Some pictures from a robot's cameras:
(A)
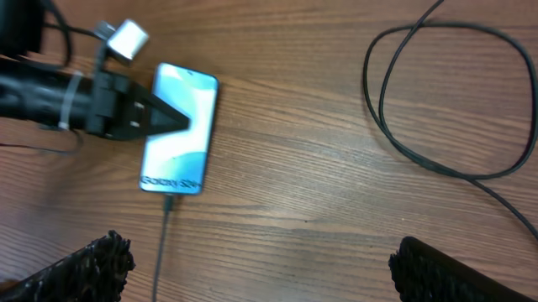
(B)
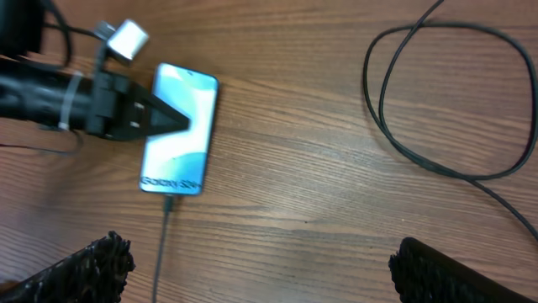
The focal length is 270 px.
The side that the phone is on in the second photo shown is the left.
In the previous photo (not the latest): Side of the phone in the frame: left.
